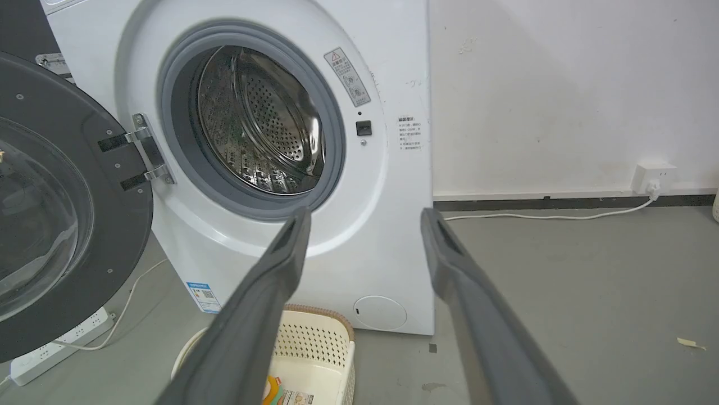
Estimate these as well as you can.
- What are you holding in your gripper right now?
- Nothing
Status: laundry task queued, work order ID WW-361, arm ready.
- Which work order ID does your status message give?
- The work order ID is WW-361.
- Find the depth of point <633, 153>. (Unit: metres)
- 0.798 m
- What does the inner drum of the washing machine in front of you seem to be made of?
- Shiny metal
- Of the two, the socket at <652, 174> and point <390, 287>, which one is farther back?
- The socket at <652, 174>
- delta depth point <435, 338> vs point <193, 168>? (Unit: metres)
- 0.094 m
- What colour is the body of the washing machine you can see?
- The body of the washing machine is white.
